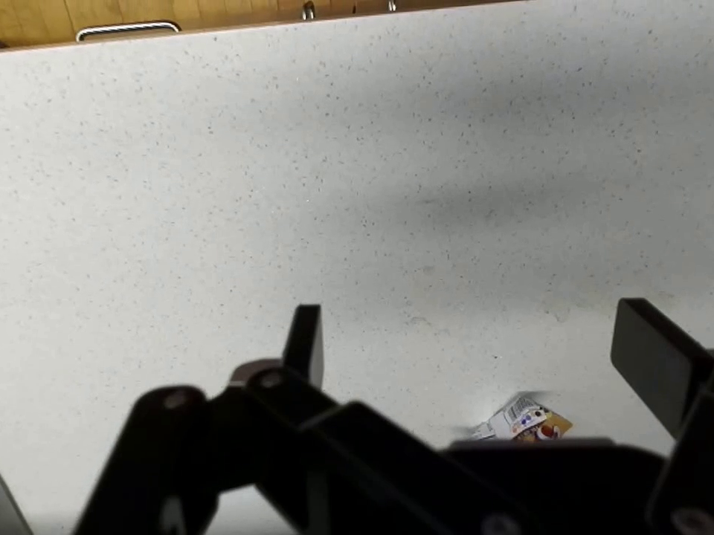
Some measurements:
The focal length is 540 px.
point x=153, y=268 camera distance (inches) = 21.0
sensor-to-point x=33, y=354 distance (inches) = 23.1
real distance point x=497, y=296 to point x=184, y=140 (inches) = 13.0
distance from camera to point x=497, y=296 (inches) = 21.5
camera-to-point x=432, y=424 distance (inches) = 24.9
true distance point x=432, y=424 to point x=33, y=354 (inches) = 17.5
